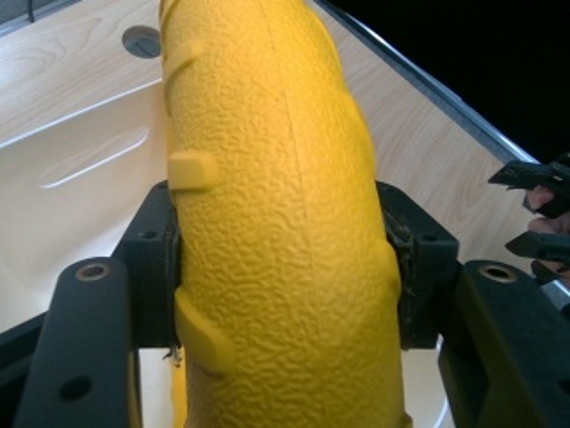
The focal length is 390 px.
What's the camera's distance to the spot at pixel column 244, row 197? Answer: 71 mm.
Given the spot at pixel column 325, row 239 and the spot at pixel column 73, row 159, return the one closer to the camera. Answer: The spot at pixel column 325, row 239.
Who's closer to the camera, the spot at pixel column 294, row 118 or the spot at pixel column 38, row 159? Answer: The spot at pixel column 294, row 118.
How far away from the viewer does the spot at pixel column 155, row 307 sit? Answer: 78 mm.
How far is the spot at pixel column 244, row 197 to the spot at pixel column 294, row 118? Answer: 18 mm.
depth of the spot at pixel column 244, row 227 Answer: 70 mm.
